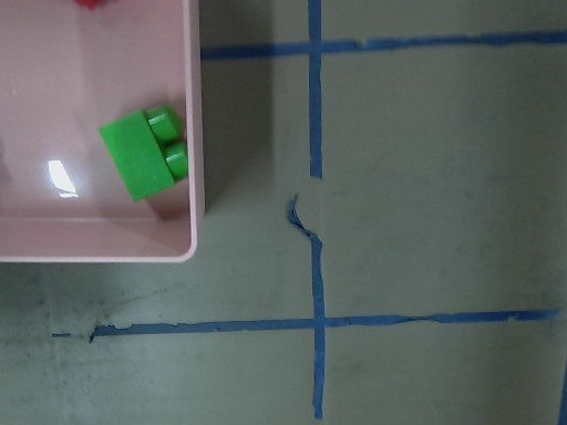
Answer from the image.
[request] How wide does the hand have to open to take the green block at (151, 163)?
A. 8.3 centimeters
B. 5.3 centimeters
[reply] B.
